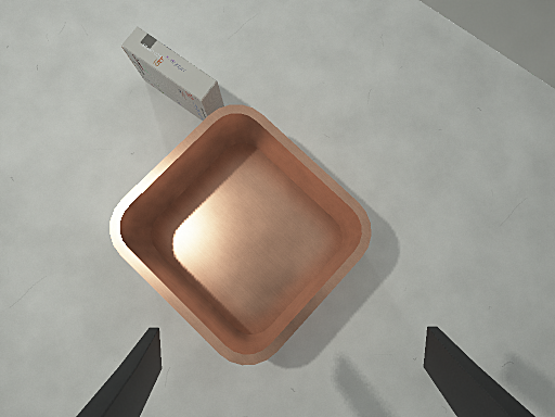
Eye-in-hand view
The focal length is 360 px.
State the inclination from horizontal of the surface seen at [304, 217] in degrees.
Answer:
about 0 degrees
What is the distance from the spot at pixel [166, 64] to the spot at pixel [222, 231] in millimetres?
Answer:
about 151 mm
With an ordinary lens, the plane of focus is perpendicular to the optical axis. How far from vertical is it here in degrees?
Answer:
about 82 degrees
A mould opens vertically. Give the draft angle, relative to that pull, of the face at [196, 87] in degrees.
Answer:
about 90 degrees
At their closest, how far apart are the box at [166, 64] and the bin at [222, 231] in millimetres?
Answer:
about 20 mm
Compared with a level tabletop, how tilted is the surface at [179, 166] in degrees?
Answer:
about 90 degrees
